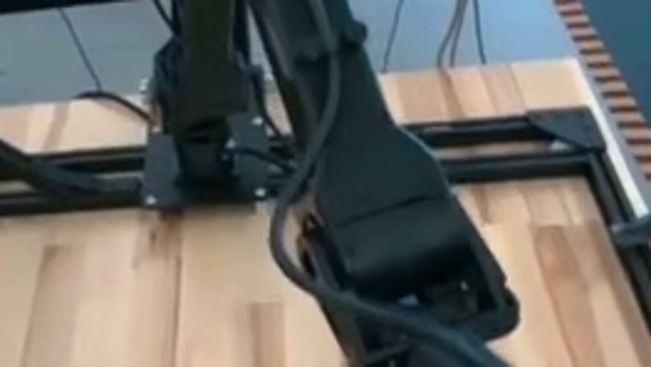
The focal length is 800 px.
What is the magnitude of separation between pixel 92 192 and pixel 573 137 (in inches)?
18.74

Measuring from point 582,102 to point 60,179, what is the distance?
0.542 m

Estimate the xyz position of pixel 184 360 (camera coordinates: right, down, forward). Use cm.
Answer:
(-12.1, 15.1, 67.3)

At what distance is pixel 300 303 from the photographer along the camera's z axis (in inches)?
28.28

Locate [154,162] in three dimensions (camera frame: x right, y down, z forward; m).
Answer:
(-0.171, -0.021, 0.800)

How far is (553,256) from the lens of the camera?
0.762 m

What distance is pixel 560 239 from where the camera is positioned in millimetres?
778

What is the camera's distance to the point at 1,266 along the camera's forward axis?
75.2cm

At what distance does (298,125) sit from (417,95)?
53.6 cm

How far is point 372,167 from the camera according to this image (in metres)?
0.403

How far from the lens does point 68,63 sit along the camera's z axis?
2.471 m

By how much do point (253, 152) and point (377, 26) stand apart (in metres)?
1.828

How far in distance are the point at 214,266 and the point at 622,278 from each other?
14.00 inches

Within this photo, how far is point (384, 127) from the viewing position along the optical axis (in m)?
0.411

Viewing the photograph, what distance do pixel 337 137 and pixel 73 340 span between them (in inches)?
15.67

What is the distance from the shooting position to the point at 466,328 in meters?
0.385

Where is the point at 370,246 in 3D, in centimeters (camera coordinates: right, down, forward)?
(1.9, 3.0, 38.8)

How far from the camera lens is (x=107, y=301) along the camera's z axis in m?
0.720
